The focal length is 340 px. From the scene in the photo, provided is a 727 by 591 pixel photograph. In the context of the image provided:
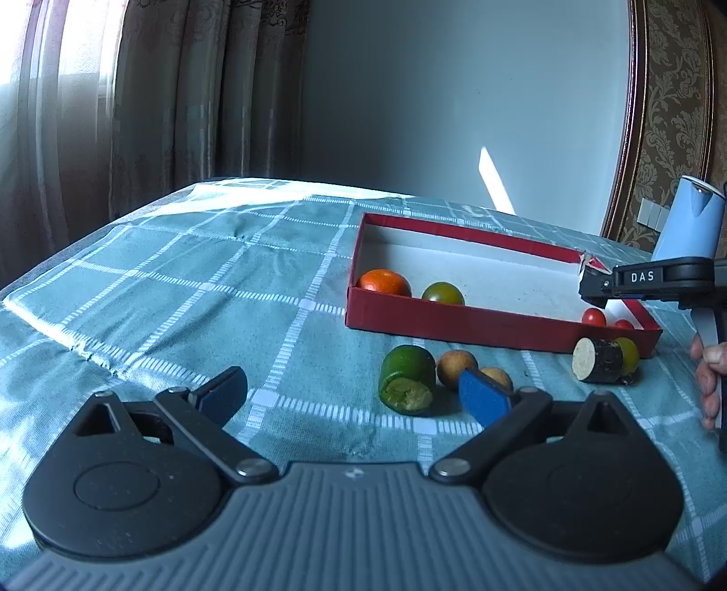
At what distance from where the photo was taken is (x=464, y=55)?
950 millimetres

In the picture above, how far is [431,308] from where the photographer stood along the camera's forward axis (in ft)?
0.759

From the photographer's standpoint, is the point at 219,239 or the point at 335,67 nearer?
the point at 219,239

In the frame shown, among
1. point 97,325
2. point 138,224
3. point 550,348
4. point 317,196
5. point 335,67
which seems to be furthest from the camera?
point 335,67

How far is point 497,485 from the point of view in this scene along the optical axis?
53 mm

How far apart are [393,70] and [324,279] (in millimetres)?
1107

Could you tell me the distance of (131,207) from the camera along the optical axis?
29.79 inches

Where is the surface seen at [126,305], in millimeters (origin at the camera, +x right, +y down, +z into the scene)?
(-184, 14, 229)

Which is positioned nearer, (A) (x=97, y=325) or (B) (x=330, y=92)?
(A) (x=97, y=325)

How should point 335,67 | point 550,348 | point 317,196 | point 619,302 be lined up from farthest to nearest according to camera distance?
point 335,67
point 317,196
point 619,302
point 550,348

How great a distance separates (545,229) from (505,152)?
1.840 feet

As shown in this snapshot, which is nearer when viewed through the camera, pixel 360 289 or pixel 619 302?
pixel 360 289

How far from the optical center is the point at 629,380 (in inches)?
7.97

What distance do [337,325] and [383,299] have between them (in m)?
0.042

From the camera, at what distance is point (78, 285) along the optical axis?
0.801ft

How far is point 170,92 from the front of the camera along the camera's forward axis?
0.678 metres

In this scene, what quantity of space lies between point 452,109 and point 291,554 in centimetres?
126.9

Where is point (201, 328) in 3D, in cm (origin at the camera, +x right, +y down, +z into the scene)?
(-10.9, 2.9, 22.5)

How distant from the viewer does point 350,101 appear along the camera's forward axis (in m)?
1.164

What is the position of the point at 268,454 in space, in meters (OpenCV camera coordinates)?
(-0.040, 0.078, 0.143)

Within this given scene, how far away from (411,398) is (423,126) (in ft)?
3.809

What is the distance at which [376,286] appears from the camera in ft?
0.800

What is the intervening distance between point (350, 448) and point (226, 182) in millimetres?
623
